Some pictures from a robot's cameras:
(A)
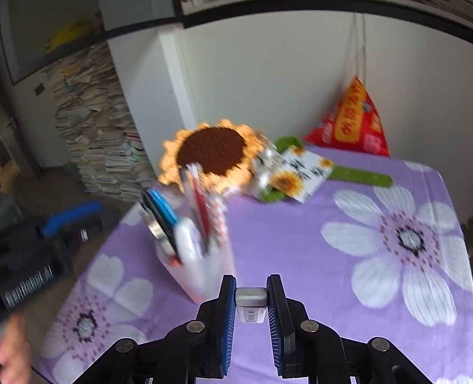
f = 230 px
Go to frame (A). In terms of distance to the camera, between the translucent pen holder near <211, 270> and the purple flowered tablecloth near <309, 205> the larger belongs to the purple flowered tablecloth.
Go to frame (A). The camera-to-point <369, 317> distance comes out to 20 centimetres.
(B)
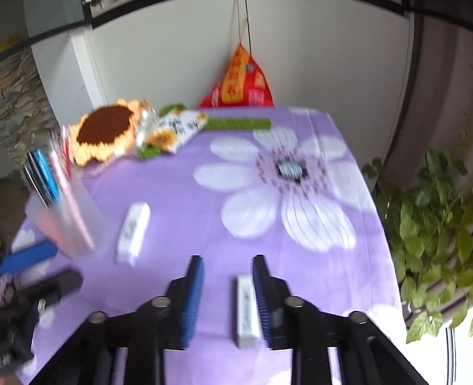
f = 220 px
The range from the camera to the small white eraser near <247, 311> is 16 centimetres.
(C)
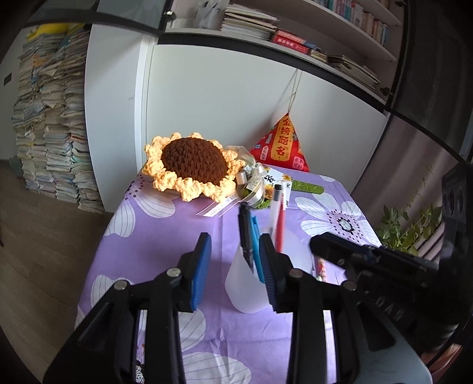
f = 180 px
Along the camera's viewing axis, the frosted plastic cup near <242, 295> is 17 centimetres out.
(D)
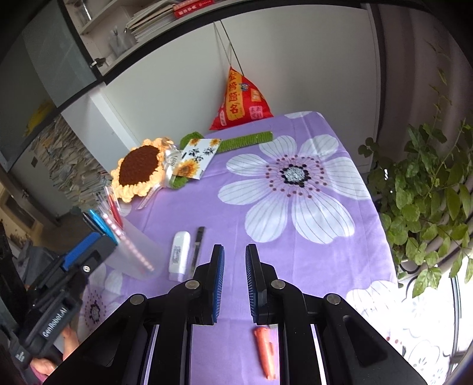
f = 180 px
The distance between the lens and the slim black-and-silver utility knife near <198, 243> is 26 centimetres.
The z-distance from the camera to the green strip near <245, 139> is 36 centimetres.
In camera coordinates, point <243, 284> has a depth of 21 centimetres.
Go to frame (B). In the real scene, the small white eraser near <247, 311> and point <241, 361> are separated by 4 centimetres, point to point.
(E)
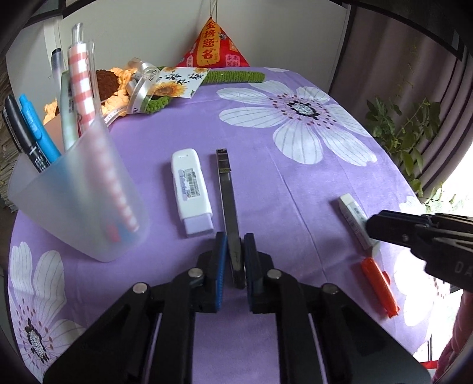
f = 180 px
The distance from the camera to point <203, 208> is 13 centimetres.
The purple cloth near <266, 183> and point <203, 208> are 6 centimetres apart.
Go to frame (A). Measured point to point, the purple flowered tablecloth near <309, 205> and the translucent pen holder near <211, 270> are 20 centimetres apart.
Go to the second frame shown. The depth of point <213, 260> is 21 centimetres.
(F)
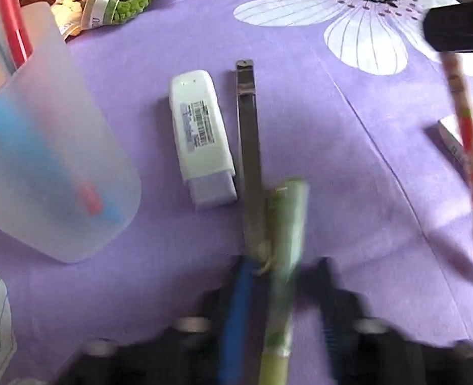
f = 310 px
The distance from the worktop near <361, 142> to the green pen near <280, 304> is 9 centimetres.
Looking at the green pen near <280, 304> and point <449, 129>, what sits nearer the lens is the green pen near <280, 304>.
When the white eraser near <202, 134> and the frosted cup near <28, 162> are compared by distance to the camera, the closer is the frosted cup.
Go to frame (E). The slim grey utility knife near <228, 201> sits 14 centimetres from the camera.
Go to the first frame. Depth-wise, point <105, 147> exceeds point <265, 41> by 59 centimetres.
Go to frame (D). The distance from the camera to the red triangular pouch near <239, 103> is 45 centimetres.
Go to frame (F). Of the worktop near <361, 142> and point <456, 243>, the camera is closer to point <456, 243>.
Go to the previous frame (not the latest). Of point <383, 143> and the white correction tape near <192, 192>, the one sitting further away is point <383, 143>.
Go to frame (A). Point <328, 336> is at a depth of 6 centimetres.
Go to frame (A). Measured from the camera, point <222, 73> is 64 centimetres away.
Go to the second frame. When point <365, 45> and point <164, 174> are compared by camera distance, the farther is point <365, 45>.
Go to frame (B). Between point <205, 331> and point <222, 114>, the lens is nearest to point <205, 331>.
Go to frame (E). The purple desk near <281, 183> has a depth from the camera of 16 centimetres.
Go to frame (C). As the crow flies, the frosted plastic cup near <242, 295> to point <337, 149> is 77 centimetres.
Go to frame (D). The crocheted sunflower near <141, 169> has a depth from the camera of 37 centimetres.
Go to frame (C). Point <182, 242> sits 25 centimetres from the camera.
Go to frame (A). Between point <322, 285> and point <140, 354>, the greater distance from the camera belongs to point <322, 285>.
